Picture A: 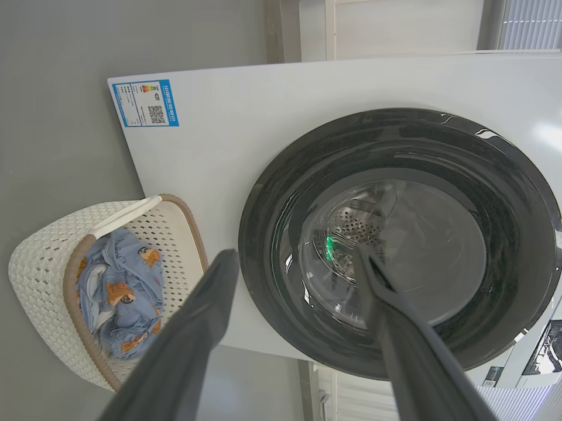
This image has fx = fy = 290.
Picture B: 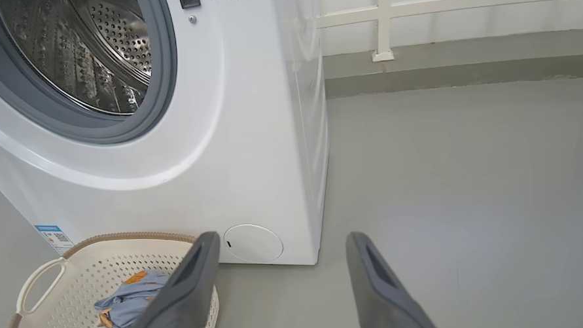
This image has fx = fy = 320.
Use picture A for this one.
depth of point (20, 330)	37.6 centimetres.
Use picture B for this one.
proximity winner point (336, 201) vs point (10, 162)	Point (10, 162).
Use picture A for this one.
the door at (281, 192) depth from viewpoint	39.9 centimetres.
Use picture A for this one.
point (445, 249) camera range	42.9 centimetres.
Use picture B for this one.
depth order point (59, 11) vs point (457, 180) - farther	Point (457, 180).
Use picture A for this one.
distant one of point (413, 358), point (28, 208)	Point (28, 208).
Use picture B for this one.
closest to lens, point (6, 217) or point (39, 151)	Point (39, 151).
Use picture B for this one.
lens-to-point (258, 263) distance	55.8 centimetres.
